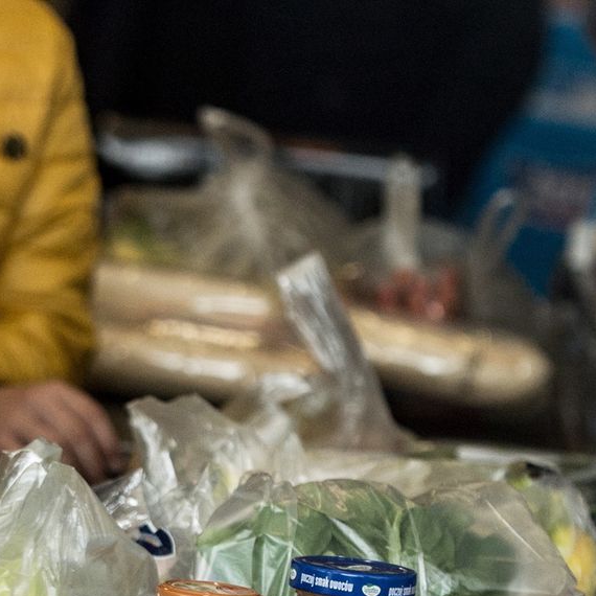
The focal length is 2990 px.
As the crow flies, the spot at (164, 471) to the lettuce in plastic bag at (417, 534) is 0.24 m.
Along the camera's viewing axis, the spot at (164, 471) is 2.14 m out.
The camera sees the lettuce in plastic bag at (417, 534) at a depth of 1.97 m.
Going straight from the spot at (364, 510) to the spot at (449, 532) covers 0.06 m.
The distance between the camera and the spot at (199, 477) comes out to 2.13 m.
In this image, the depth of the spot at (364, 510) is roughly 1.98 m.
